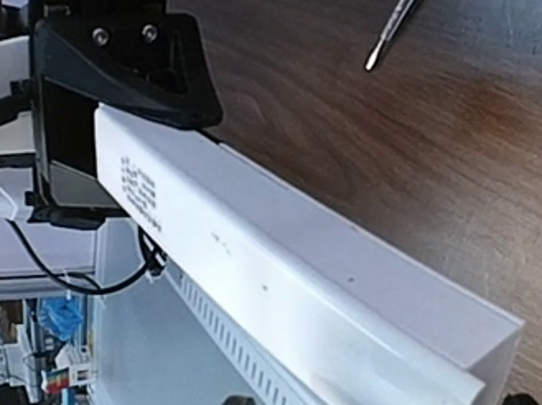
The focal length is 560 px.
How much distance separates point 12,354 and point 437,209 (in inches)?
52.04

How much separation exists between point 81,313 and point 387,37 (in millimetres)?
797

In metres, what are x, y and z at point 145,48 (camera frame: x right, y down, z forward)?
(-0.050, -0.058, 0.209)

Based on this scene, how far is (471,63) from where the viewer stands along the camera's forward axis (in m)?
0.266

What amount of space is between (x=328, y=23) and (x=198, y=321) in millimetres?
314

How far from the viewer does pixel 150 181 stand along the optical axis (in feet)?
0.507

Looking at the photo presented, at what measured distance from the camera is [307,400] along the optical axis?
399mm

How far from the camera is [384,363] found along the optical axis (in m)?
0.093

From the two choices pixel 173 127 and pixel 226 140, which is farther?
pixel 226 140

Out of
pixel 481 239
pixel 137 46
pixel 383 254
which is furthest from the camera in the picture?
pixel 481 239

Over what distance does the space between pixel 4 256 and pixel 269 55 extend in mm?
539

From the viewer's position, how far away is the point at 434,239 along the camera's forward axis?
296mm

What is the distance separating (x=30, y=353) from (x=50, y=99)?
4.154 feet

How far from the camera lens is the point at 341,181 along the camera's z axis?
0.357m

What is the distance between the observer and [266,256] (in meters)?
0.115

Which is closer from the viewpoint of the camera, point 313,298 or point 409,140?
point 313,298

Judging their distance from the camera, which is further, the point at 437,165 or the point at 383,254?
the point at 437,165

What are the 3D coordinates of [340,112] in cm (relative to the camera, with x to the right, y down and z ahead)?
(4.4, -5.7, 35.3)

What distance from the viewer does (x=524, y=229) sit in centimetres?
24.7

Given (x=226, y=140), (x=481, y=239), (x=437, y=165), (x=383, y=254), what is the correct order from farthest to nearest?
(x=226, y=140)
(x=437, y=165)
(x=481, y=239)
(x=383, y=254)

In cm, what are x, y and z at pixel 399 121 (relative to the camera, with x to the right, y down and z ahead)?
(7.3, -4.6, 31.2)

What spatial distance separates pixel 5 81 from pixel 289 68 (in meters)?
0.227

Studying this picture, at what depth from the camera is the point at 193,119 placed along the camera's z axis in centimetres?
17.0
